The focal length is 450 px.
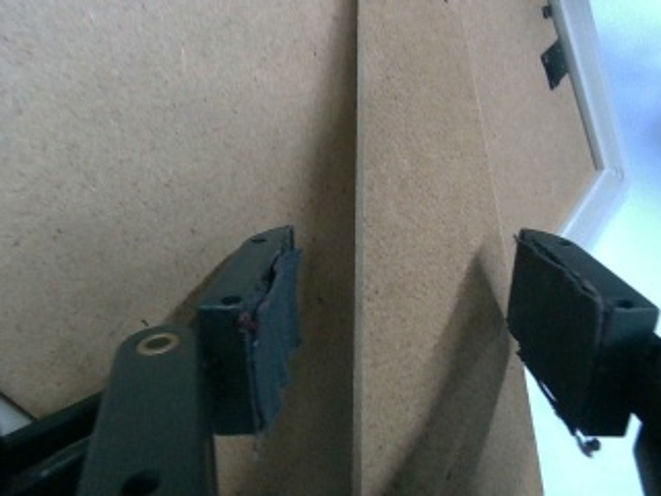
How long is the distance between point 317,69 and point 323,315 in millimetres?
67

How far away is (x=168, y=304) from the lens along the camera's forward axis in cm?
9.6

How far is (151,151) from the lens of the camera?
0.314 feet

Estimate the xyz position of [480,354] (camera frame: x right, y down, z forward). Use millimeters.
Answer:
(31, 22, 89)

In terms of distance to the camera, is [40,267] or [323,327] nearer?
[40,267]

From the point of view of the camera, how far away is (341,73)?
0.421 feet

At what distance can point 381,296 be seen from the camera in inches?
3.32

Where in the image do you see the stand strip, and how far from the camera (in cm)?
(412, 207), 9.2 cm

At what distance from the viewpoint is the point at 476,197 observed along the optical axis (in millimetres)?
108

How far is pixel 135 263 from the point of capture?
9.4 centimetres

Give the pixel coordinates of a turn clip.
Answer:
(552, 63)

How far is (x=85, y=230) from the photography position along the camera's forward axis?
9.0 cm

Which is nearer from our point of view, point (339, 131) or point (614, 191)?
point (339, 131)

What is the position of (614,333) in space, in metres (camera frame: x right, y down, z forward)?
(0.045, 0.014, 0.068)

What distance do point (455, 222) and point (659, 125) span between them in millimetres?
243

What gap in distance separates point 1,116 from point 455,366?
0.11 metres

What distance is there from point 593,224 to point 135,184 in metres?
0.20

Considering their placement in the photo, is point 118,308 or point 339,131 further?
point 339,131

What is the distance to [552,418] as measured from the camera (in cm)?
17.0
